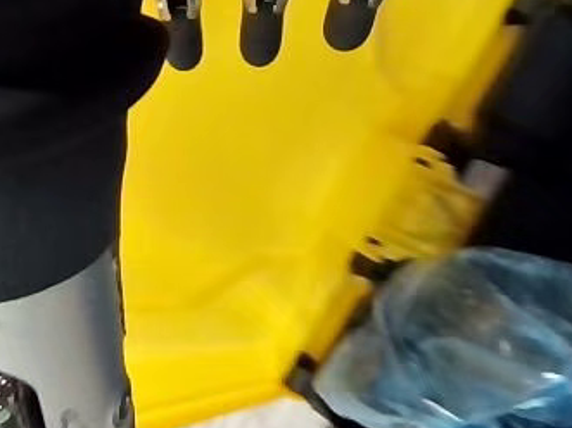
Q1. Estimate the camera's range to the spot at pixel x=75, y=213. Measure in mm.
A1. 59 mm

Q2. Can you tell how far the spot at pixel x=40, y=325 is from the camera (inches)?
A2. 2.5 in

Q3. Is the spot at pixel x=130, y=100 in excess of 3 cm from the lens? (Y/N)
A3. Y

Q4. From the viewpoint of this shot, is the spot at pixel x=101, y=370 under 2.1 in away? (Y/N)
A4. N

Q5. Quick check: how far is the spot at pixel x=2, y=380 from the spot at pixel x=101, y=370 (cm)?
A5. 1.4 cm

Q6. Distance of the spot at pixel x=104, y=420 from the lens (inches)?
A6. 3.0 in

